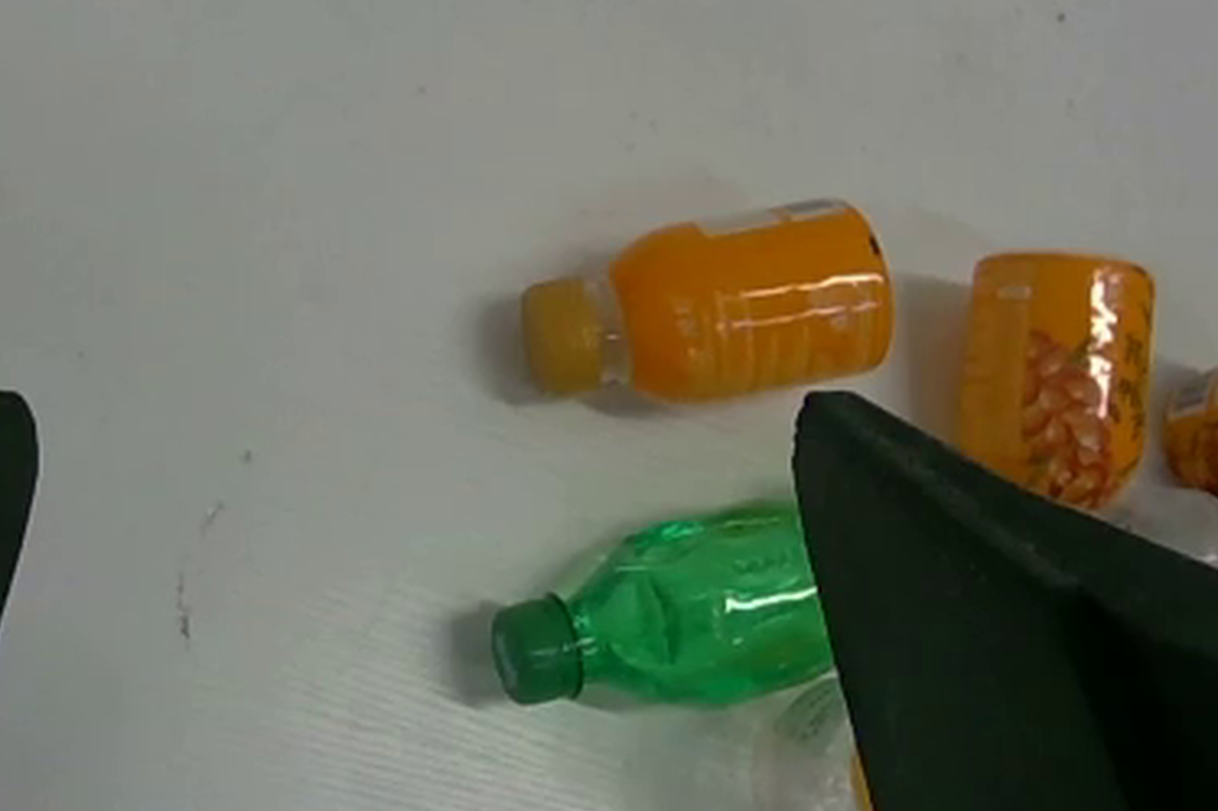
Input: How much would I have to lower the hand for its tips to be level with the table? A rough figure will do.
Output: 26 cm.
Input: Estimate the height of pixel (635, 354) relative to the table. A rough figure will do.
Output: 4 cm.
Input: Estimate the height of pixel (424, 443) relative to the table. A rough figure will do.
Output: 0 cm.
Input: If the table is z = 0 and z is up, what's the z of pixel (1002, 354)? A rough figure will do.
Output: 4 cm.
